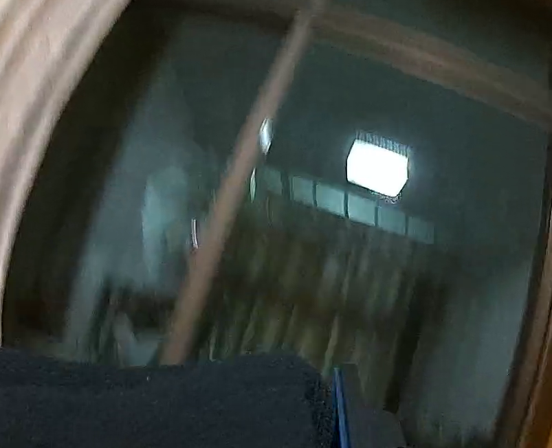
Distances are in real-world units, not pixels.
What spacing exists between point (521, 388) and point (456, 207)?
0.419m

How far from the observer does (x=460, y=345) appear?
782mm

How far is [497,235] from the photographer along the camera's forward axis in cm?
84.1

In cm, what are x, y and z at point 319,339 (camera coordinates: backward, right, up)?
(-78.6, 8.3, -22.2)

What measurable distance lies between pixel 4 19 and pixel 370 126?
33.10 inches

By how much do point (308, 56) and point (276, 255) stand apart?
0.482 metres

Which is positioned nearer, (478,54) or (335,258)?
(335,258)

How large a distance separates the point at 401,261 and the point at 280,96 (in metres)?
0.436

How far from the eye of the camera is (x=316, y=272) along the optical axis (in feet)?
2.677

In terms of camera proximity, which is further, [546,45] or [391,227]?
[546,45]

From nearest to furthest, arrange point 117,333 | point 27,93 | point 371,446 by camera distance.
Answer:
point 371,446, point 27,93, point 117,333

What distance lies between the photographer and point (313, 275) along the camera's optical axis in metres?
0.814

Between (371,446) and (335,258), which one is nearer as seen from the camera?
(371,446)

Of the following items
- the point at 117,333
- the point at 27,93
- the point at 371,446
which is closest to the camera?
the point at 371,446

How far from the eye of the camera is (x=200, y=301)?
2.518 feet

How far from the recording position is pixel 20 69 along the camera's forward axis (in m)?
0.682

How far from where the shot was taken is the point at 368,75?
36.57 inches

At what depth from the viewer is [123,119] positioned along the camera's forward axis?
0.938 meters

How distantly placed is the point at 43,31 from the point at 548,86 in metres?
1.250

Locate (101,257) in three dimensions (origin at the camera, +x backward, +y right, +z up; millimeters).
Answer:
(-861, -380, -66)

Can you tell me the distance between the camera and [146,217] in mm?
877

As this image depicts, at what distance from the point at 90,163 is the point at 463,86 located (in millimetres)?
907

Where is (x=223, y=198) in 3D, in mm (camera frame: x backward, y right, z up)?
(-820, -103, 49)
